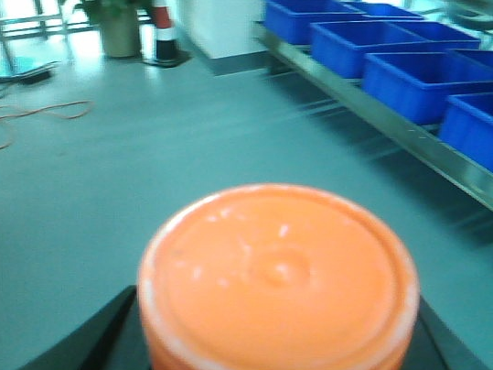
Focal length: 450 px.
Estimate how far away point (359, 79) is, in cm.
208.2
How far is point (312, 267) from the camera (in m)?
0.089
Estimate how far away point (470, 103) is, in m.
1.609
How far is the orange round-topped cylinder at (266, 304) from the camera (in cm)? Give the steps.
True size: about 5.1 cm
Edge pixels: (139, 304), (418, 304)
Size in the image = 418 - 139 = 279 px
Depth = focal length * true size / size in the image = 450 * 5.1 / 279 = 8.2 cm
